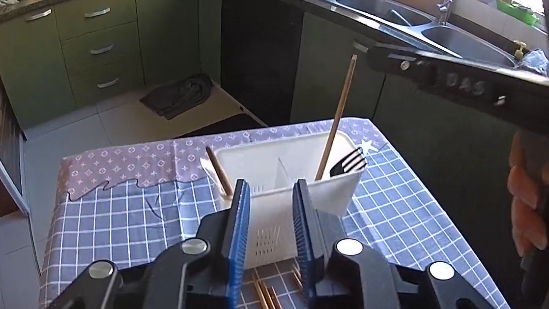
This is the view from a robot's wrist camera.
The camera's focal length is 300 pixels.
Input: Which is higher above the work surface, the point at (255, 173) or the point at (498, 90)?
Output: It's the point at (498, 90).
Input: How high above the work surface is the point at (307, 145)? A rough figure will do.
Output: Its height is 147 millimeters.
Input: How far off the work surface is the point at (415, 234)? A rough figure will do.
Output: Its height is 0 millimeters.
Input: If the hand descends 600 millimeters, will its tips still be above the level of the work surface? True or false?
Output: False
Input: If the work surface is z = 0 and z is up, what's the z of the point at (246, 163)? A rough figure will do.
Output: It's 138 millimeters up.
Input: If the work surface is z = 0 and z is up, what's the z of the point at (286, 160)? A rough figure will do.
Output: Its height is 132 millimeters.
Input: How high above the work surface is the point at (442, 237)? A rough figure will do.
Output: It's 0 millimeters up.
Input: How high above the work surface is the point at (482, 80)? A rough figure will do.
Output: It's 312 millimeters up.
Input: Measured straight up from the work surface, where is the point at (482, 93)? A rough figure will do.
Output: It's 308 millimeters up.
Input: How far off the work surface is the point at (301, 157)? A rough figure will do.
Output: Its height is 134 millimeters.
